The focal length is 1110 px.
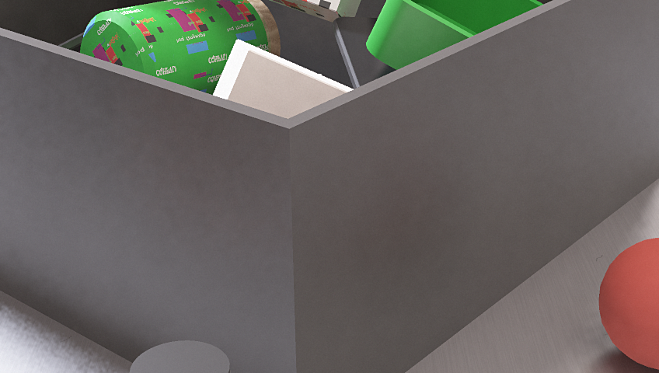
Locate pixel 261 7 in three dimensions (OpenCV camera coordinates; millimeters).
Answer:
(-55, -145, 901)

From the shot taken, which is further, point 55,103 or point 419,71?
point 55,103

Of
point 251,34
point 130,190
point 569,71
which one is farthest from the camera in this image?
point 251,34

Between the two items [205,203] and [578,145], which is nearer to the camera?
[205,203]

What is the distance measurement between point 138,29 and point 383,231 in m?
0.339

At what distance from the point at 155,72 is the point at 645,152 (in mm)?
353

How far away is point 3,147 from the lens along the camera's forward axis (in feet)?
2.020

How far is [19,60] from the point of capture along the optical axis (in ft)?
1.887

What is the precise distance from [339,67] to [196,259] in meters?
0.461

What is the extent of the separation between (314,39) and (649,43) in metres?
0.336

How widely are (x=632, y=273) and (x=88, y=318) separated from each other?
296 millimetres

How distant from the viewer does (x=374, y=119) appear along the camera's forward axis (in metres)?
0.508

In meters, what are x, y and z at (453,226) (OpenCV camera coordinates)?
(0.066, 0.021, 0.592)

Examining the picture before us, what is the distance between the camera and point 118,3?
1.137 meters

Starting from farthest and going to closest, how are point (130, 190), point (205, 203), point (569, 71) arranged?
point (569, 71), point (130, 190), point (205, 203)

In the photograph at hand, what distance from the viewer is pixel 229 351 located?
543 millimetres

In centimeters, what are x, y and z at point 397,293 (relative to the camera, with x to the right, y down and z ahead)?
(3.5, 5.4, 56.6)

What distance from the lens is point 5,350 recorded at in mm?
618

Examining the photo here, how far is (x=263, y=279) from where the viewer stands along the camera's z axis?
50.7 cm

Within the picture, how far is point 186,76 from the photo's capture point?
82.8cm

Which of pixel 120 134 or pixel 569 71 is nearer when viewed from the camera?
pixel 120 134

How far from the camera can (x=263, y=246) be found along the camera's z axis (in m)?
0.499

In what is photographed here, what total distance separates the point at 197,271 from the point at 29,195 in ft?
0.437
